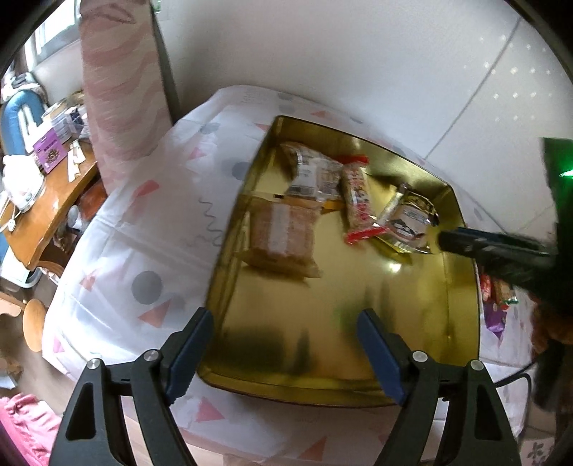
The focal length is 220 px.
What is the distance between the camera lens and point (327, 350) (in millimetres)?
178

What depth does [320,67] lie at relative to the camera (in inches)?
11.42

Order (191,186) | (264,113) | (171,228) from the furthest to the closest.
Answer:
(264,113)
(191,186)
(171,228)

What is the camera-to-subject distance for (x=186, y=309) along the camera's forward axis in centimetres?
17.2

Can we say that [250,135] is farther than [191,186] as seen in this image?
Yes

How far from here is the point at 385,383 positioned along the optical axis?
70 mm

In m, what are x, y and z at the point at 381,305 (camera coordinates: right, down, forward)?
(0.102, 0.061, 0.206)

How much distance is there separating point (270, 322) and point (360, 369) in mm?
98

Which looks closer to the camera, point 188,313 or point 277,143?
point 188,313

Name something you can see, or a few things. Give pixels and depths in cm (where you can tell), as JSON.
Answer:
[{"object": "clear packet", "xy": [311, 175]}, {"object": "long red-ended bar", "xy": [356, 200], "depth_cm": 23.3}, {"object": "gold tray", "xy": [358, 351]}, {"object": "dark sesame-paste packet", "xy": [410, 218], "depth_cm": 23.0}, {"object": "brown wrapped cake", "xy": [281, 234], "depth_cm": 18.9}, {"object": "pink curtain", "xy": [122, 90]}]

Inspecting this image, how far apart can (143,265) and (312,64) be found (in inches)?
15.94

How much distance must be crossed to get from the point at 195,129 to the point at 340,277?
27.6cm

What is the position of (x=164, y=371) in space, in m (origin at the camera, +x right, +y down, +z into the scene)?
(-0.044, 0.045, 0.062)

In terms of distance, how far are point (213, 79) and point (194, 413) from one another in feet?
1.825

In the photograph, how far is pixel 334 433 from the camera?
0.473 feet

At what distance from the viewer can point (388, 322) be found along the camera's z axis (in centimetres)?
20.0

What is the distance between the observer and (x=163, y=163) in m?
0.232

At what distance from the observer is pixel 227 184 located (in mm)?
234
